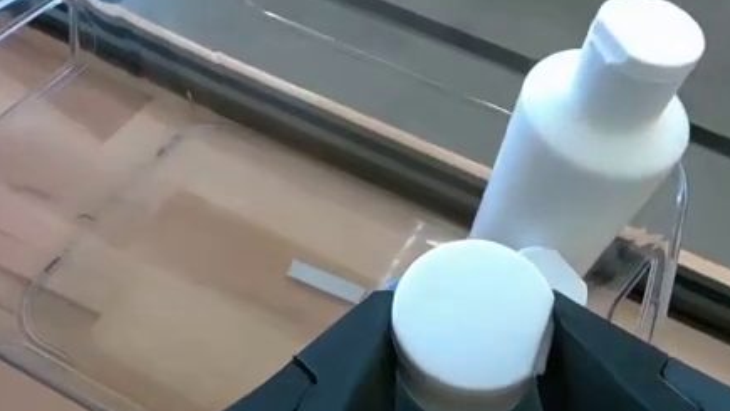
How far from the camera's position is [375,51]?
5.284 feet

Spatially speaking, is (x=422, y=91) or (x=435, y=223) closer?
(x=435, y=223)

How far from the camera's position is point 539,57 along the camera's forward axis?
1619mm

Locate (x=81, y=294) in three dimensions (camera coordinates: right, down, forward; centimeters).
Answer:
(-13.1, 4.2, 26.7)

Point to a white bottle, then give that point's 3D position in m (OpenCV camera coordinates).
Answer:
(594, 140), at (0.060, -0.017, 0.138)

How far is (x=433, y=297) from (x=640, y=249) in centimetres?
20.9

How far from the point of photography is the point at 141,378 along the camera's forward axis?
0.245 m

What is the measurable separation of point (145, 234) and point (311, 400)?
243 millimetres

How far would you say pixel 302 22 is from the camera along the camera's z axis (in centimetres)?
166.9

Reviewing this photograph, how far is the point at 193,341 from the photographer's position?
0.835 ft

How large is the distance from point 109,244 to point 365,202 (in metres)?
0.128

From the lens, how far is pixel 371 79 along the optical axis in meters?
1.536

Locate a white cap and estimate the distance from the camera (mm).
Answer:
(470, 317), 89 mm

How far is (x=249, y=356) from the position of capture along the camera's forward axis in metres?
0.250

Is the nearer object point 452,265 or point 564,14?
point 452,265

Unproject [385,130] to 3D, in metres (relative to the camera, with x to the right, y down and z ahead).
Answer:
(0.012, -0.042, 0.307)

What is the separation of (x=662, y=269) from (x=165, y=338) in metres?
0.239

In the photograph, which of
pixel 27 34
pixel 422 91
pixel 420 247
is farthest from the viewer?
pixel 422 91

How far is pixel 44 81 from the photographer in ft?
1.116
